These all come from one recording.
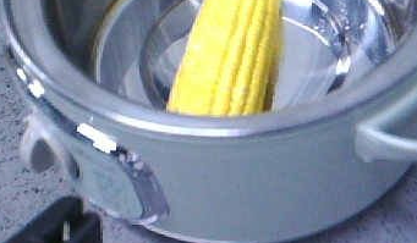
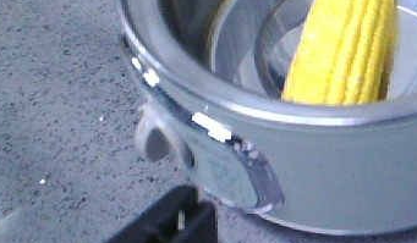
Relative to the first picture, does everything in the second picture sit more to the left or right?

right

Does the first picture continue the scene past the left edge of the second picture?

no

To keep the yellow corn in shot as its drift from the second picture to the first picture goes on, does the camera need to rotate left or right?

left

